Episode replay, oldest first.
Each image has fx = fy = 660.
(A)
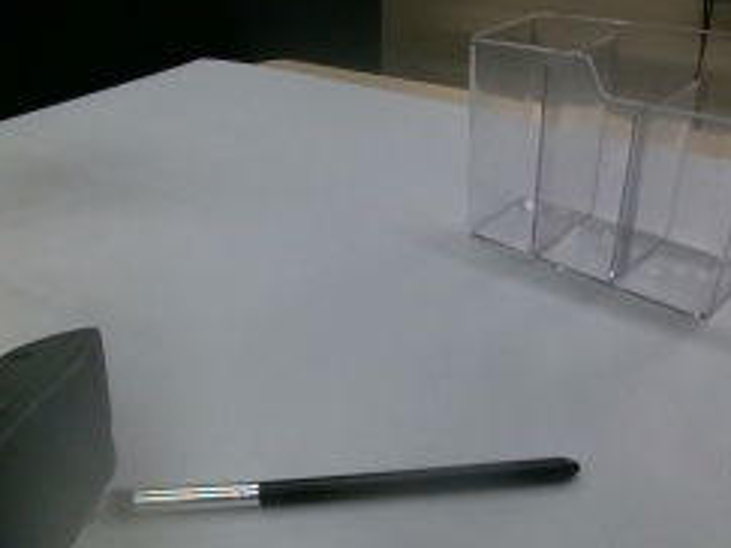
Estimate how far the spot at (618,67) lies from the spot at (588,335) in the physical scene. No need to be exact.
Best guess: 5 in.

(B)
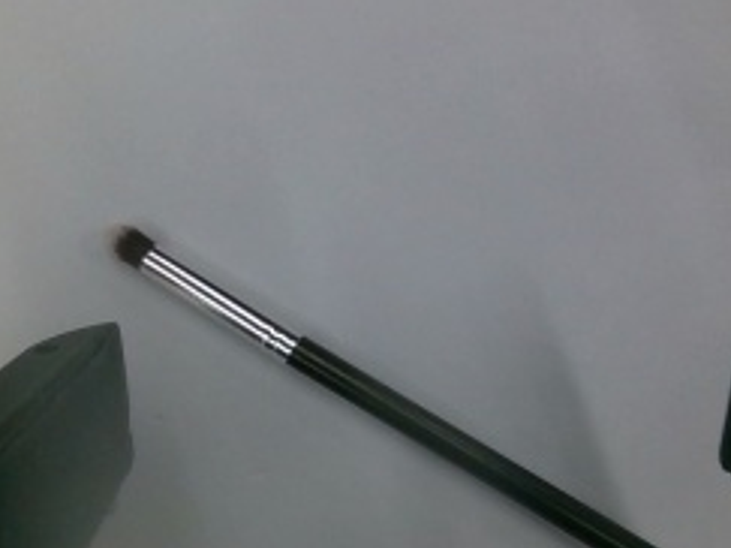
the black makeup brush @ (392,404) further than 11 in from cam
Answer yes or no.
no

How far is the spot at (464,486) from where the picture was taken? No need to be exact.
I'd estimate 6 in.

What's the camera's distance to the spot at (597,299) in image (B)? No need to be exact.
I'd say 6 in.

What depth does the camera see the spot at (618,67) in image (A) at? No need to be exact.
Approximately 12 in.

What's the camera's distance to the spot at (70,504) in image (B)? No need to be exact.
Its depth is about 3 in.

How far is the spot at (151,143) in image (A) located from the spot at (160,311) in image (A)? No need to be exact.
10 in or so.

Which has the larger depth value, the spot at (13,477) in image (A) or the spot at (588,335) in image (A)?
The spot at (588,335) in image (A), by depth.

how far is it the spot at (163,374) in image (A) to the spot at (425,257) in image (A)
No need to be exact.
Approximately 5 in.

